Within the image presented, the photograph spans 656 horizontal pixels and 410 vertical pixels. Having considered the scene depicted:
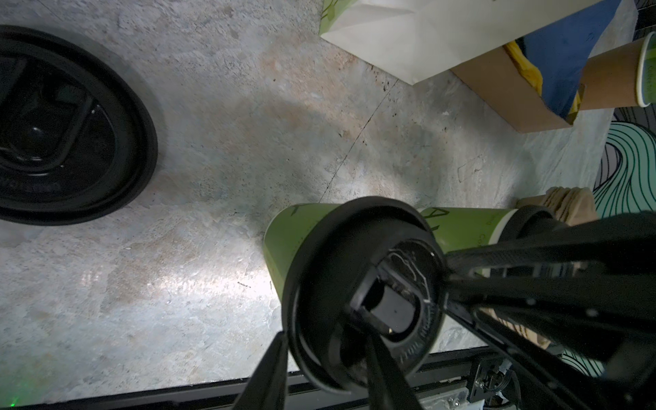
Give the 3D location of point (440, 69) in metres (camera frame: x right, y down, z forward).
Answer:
(0.105, -0.118, 0.205)

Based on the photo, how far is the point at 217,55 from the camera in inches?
6.30

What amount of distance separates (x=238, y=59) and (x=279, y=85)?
1.26 inches

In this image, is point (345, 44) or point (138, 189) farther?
point (345, 44)

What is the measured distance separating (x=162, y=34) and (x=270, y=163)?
0.325 feet

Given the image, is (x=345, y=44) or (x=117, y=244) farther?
(x=345, y=44)

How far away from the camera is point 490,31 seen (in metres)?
0.157

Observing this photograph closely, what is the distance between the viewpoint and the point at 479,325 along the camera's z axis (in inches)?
4.12

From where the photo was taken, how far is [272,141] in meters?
0.184

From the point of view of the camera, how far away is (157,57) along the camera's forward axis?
146 mm

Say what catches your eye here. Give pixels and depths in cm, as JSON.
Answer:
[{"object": "loose black lid", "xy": [64, 124], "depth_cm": 11.2}]

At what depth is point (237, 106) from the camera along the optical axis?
0.557 feet

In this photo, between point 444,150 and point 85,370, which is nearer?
point 85,370

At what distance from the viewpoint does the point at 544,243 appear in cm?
10.8

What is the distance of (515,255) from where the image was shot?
0.364 feet

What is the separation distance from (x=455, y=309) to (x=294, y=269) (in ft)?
0.261

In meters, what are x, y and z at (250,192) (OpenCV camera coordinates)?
(-0.057, -0.014, 0.182)

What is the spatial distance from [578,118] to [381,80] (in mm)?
478
